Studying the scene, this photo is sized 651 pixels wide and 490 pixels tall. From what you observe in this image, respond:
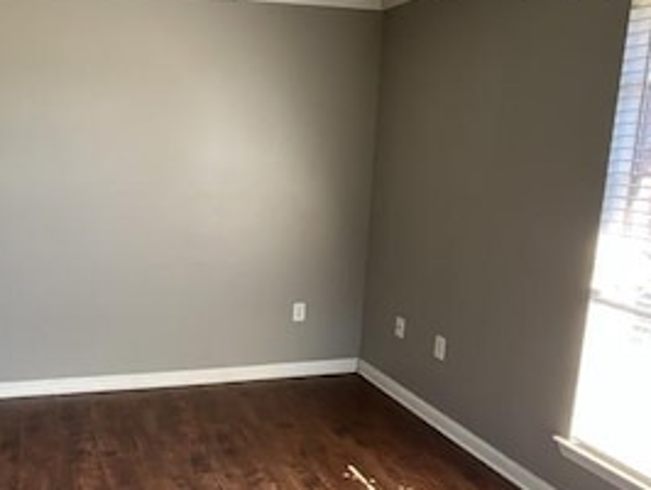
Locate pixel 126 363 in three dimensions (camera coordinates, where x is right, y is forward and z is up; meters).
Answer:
(-1.20, 3.66, -0.70)

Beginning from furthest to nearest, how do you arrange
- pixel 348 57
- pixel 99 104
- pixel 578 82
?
pixel 348 57, pixel 99 104, pixel 578 82

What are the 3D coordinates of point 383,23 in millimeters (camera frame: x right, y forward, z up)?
(281, 4026, 1302)

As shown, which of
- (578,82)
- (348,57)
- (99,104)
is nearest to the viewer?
(578,82)

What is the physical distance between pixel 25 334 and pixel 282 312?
61.1 inches

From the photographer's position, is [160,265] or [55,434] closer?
[55,434]

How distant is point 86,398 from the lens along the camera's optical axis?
348 cm

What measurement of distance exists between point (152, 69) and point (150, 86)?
93mm

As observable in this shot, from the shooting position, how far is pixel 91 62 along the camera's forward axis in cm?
331

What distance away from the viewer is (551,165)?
2869 mm

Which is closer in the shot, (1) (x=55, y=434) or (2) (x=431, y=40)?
(1) (x=55, y=434)

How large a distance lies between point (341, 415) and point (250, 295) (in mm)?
880

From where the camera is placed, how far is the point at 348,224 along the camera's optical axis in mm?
4147

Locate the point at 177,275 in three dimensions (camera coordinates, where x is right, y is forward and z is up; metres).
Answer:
(-0.90, 3.71, -0.18)

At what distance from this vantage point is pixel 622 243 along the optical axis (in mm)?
2623

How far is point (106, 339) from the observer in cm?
358

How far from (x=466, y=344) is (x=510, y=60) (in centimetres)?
133

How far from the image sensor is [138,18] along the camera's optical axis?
340 cm

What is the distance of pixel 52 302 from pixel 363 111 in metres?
2.16

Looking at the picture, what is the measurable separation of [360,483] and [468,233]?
1.29 metres

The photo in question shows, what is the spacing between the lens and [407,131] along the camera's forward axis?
382 centimetres

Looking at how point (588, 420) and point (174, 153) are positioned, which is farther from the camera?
point (174, 153)

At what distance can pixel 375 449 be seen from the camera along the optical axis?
10.7 ft
